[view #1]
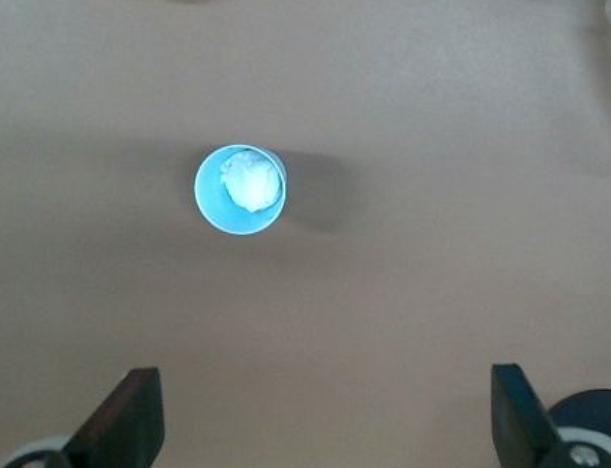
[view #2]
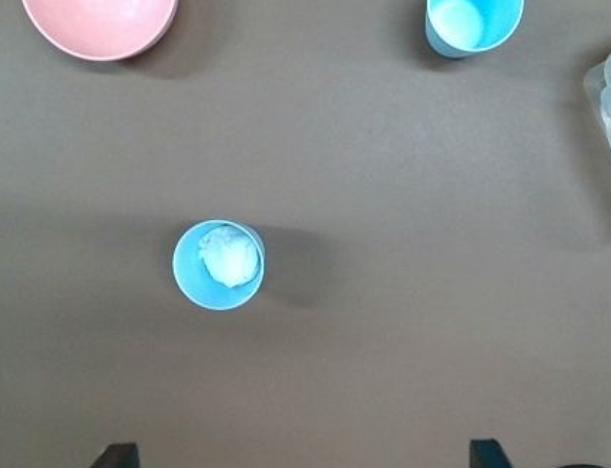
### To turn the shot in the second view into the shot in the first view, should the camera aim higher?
No.

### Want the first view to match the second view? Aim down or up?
Up.

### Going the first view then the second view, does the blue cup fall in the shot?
Yes.

